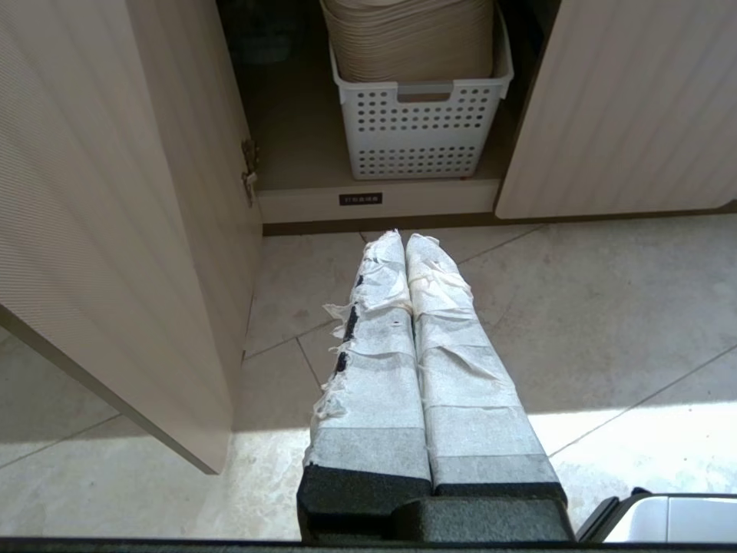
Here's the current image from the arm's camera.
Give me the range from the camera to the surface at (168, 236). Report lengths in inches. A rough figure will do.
18 inches
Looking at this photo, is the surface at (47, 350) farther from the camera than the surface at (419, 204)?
nope
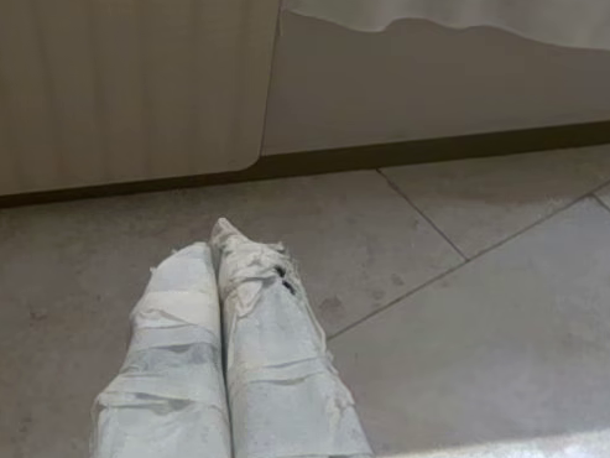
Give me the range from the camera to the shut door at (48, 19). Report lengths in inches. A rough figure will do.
27 inches
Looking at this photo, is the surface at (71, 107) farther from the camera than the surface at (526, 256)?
nope
